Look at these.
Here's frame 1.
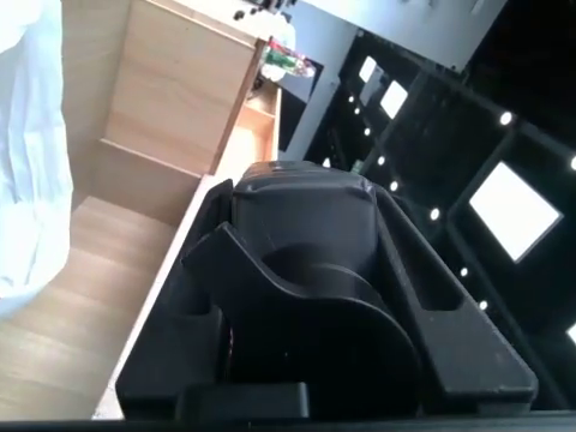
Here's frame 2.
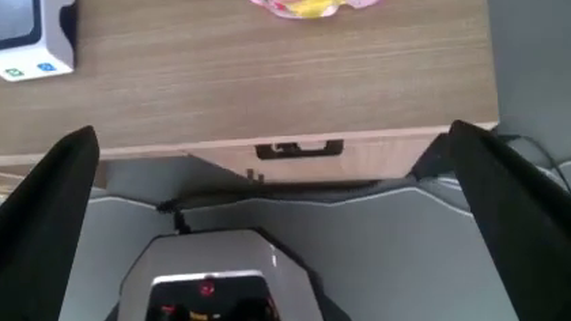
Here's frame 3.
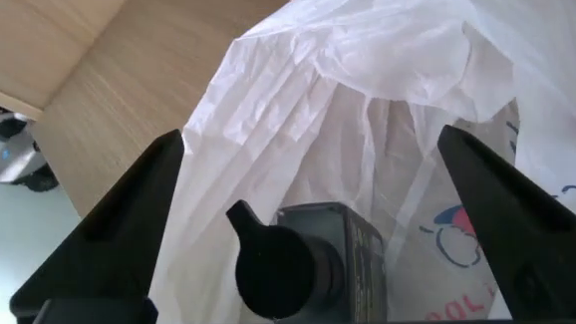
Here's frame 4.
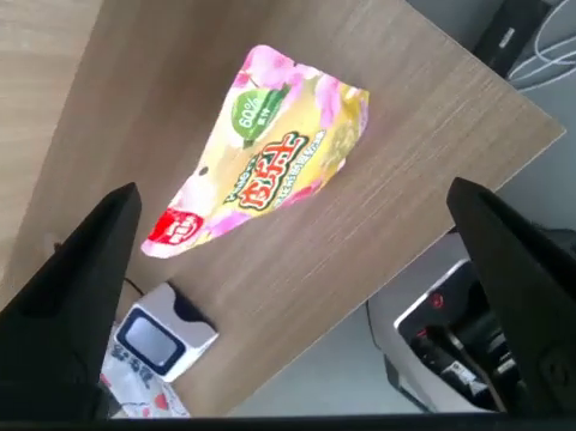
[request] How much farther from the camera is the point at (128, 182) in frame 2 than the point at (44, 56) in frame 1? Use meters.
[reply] 0.856 meters
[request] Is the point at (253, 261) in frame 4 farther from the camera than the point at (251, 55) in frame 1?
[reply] no
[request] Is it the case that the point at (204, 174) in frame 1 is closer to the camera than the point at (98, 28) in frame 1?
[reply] no
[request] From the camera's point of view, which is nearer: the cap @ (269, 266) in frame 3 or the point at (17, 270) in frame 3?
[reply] the cap @ (269, 266) in frame 3
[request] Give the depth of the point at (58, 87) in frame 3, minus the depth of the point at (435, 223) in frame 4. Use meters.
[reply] 0.072 meters
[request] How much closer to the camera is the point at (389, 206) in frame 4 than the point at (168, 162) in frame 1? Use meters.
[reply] 0.438 meters
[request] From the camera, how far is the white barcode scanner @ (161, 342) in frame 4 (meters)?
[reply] about 0.511 meters
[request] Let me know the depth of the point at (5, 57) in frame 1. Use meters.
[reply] about 0.375 meters
